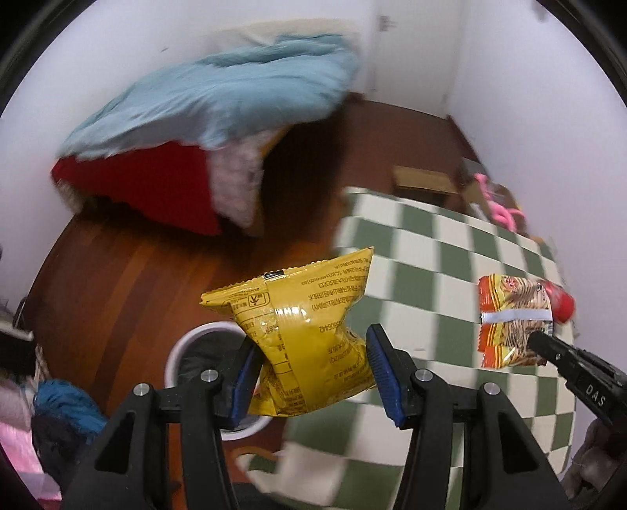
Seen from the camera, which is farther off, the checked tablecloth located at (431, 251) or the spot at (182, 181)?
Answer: the spot at (182, 181)
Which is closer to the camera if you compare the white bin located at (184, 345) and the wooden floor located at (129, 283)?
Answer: the white bin
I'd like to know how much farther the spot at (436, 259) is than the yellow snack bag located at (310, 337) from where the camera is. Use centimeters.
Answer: ~28.6 cm
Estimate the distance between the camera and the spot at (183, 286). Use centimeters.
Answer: ~81.8 cm
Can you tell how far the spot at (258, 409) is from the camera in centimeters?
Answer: ~9.9 cm
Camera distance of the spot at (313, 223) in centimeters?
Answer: ~100.1 cm
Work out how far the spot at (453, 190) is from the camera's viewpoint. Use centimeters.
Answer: ~85.8 cm
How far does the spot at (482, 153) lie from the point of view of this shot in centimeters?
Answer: ~128.7 cm
